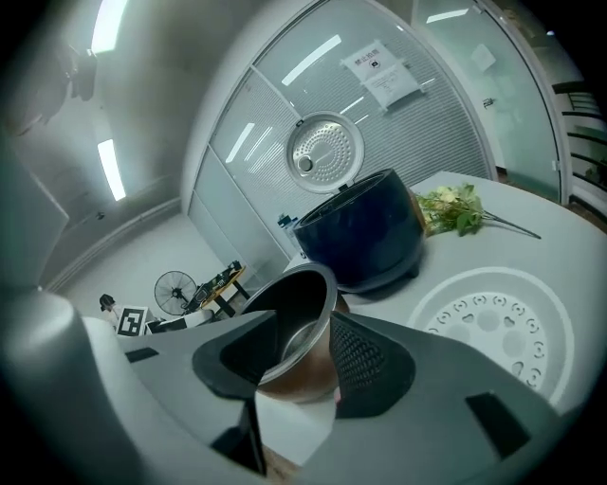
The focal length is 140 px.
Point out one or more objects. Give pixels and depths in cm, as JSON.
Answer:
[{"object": "pot", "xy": [296, 332], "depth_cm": 28.6}]

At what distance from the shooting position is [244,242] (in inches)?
85.53

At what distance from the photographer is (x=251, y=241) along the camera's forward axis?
6.722 feet

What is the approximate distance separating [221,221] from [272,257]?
107.4cm

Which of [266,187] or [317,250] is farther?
[266,187]

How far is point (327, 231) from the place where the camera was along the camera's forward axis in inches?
9.20

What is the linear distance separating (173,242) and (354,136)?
3.668 meters

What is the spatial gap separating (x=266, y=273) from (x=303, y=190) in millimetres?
1585

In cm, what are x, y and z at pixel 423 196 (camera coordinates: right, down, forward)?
(33.8, -12.5, 31.6)

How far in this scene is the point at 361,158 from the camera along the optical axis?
0.367 metres

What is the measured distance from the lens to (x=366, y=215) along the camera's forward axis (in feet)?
0.675

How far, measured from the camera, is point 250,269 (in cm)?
254.0

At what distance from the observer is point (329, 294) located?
0.552ft

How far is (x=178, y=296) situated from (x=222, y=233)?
1.388 meters

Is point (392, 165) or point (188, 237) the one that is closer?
point (392, 165)

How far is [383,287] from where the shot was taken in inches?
11.29

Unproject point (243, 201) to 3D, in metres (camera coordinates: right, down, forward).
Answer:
(-0.735, -0.509, 1.690)

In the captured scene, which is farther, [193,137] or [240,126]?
[193,137]
